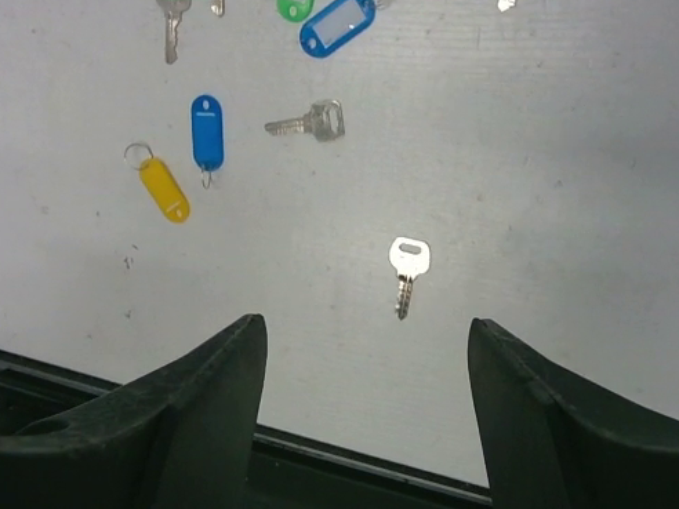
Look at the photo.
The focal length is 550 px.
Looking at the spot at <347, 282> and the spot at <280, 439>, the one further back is the spot at <280, 439>.
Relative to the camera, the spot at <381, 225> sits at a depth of 0.34 m.
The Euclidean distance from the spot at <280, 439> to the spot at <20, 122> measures 0.31 m.
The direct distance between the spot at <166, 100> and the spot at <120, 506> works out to 0.34 m.
